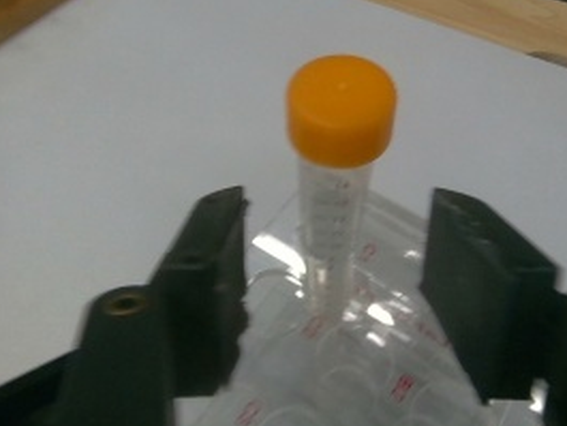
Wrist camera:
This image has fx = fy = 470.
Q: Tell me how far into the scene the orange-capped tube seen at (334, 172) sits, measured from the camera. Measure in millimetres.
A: 90 millimetres
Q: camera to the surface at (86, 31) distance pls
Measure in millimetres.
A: 305 millimetres
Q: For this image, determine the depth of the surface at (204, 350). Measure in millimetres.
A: 77 millimetres
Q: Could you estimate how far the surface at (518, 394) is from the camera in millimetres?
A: 79 millimetres
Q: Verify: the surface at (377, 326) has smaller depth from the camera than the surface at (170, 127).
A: yes
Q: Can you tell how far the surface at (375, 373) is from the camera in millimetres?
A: 170 millimetres
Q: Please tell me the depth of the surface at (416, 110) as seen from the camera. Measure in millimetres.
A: 245 millimetres
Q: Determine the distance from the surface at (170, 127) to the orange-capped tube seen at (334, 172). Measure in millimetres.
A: 179 millimetres
